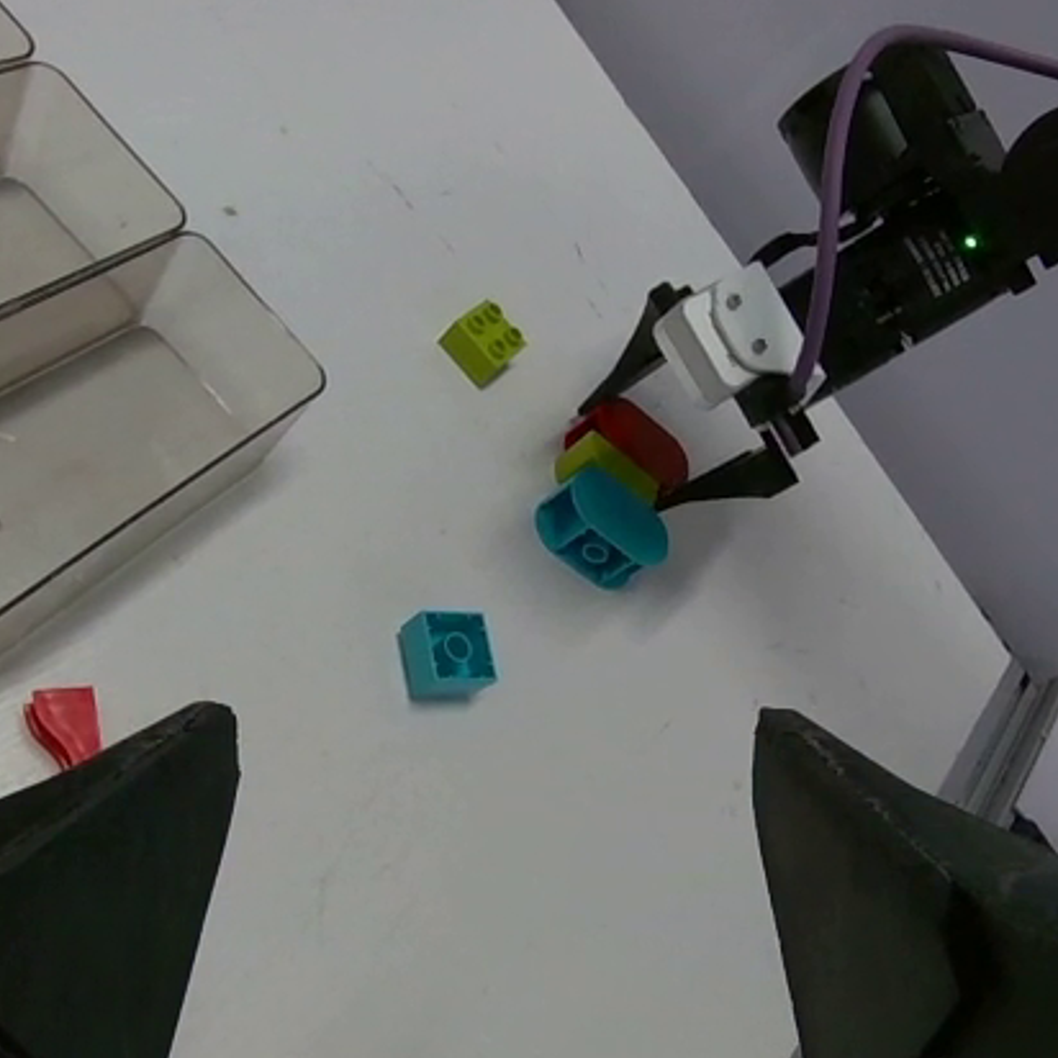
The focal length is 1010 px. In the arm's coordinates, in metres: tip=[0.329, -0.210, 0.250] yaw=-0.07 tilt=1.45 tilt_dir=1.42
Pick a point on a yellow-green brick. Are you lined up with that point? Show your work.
Yellow-green brick: at (484, 337)
Going straight down, the gripper lands at: (84, 984)
Offset right in the picture ≈ 0.117 m
Offset up in the picture ≈ 0.325 m
Picture right, in the arm's axes = (cos(yaw), sin(yaw)) = (cos(-0.07), sin(-0.07)) = (0.998, -0.070)
Picture up, in the arm's axes = (-sin(yaw), cos(yaw)) = (0.070, 0.998)
Move = offset right × picture right + offset up × picture up = 0.117 × (0.998, -0.070) + 0.325 × (0.070, 0.998) = (0.140, 0.316) m
Target = tip + move = (0.329, -0.210) + (0.140, 0.316) = (0.469, 0.106) m
Distance to move = √(0.140² + 0.316²) = 0.346 m
Lined up (within 0.02 m)? 0.346 ≥ 0.02, so no
